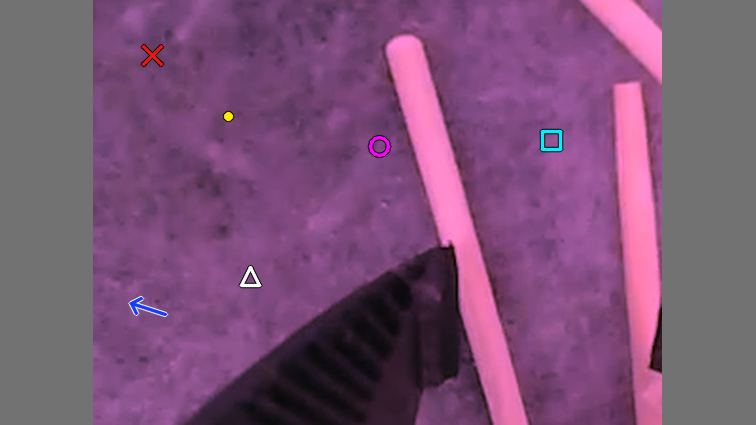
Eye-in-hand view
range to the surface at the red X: 14 cm
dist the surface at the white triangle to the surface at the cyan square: 5 cm
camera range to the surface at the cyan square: 14 cm
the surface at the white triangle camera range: 15 cm
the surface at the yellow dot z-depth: 14 cm
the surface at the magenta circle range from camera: 14 cm
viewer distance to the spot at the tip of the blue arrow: 15 cm
